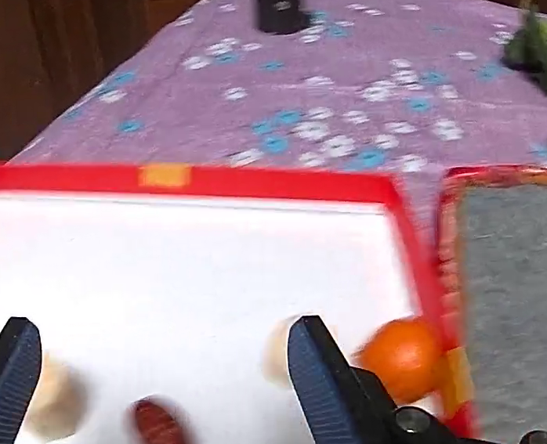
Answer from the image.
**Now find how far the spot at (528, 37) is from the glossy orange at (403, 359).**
42.0 centimeters

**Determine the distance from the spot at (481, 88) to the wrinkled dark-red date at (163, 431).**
41.8 centimeters

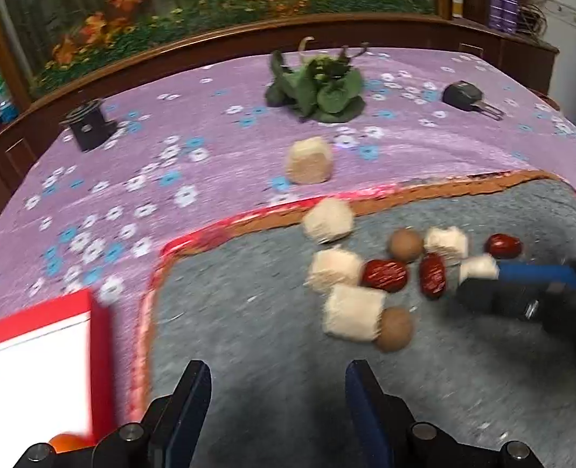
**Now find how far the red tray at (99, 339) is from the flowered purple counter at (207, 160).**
21.5 centimeters

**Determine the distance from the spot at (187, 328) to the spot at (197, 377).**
9.2 centimeters

